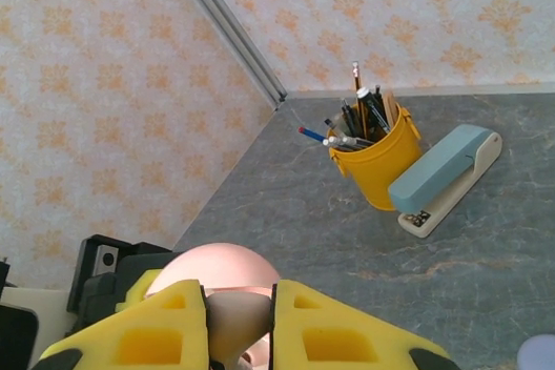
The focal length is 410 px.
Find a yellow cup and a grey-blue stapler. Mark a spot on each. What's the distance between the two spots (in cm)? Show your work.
Yellow cup: pixel (376, 165), depth ~ 47.8 cm
Grey-blue stapler: pixel (432, 186), depth ~ 45.6 cm
Gap in the image plane ~ 6.0 cm
Depth gap = 47.8 - 45.6 = 2.2 cm
Straight-line distance = sqrt(gap in the image plane**2 + depth gap**2) = sqrt(6.0**2 + 2.2**2) = 6.4 cm
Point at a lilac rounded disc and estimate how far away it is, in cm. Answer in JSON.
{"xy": [547, 357], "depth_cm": 31.9}
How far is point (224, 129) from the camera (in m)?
0.902
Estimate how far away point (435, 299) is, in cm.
42.0
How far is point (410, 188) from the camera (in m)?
0.454
